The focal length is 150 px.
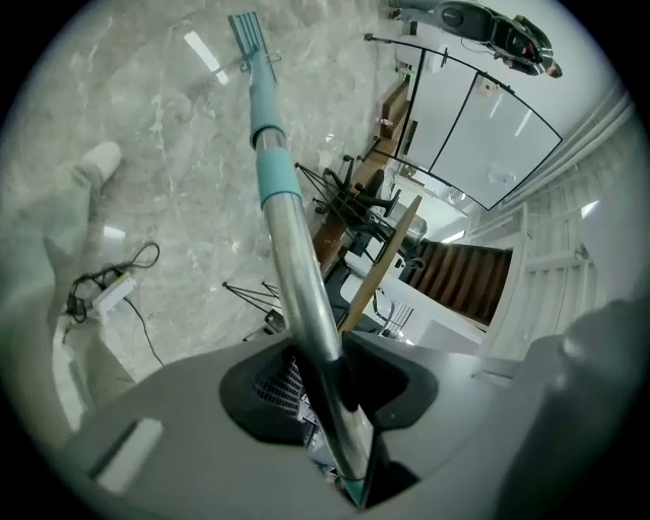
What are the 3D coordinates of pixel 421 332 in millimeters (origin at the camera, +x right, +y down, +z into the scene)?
(2410, 1843, 3241)

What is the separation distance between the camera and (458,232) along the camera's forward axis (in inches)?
135.73

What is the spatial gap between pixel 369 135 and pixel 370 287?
6.201 feet

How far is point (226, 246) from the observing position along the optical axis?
2.422 ft

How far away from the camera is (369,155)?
1689 mm

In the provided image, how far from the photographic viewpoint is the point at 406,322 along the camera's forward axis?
3561mm

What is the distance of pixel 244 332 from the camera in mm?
1399

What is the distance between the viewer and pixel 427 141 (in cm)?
224.7

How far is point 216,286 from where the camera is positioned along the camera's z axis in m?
0.80

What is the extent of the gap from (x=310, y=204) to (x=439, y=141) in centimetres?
301.4

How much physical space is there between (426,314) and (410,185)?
3.19m

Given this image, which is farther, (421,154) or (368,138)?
(421,154)

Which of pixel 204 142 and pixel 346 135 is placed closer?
pixel 204 142

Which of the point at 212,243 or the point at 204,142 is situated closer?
the point at 204,142

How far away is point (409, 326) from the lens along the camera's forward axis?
3.49 meters

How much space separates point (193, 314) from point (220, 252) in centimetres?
42.0

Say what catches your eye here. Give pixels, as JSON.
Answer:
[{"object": "silver pole", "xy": [303, 289]}]

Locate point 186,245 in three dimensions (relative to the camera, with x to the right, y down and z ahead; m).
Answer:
(-0.591, -0.059, 0.519)
